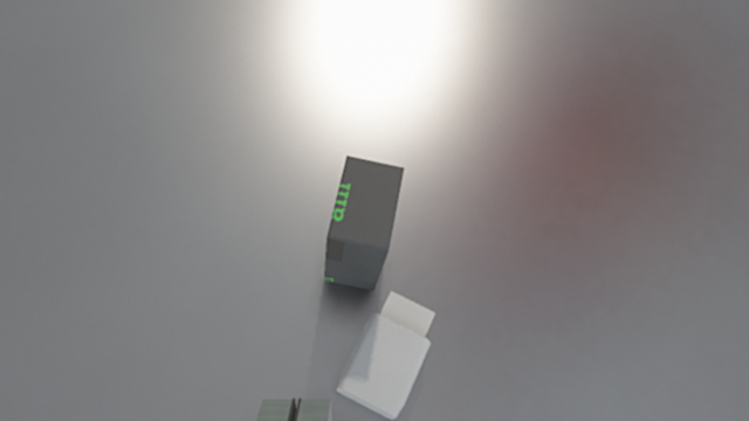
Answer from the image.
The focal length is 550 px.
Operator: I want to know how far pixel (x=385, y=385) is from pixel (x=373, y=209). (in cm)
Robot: 6.9
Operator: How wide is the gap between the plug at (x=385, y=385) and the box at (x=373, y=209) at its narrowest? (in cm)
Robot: 0.7
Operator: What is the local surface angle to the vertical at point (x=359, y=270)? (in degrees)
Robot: 0
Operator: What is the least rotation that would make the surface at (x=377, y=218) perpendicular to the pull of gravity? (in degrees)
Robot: 0
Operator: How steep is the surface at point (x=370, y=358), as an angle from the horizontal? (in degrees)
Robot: 0
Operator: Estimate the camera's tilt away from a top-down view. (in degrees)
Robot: 25
